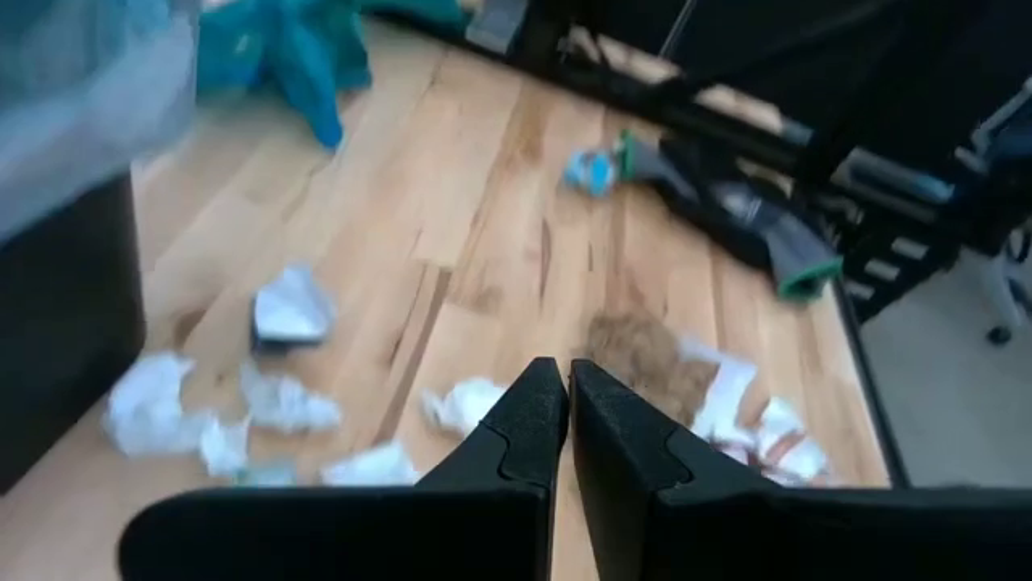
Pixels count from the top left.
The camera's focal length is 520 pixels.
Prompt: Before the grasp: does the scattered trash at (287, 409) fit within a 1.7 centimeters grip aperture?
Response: no

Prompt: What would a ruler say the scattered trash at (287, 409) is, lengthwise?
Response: ~6 centimeters

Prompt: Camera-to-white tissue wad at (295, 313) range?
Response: ~31 centimeters

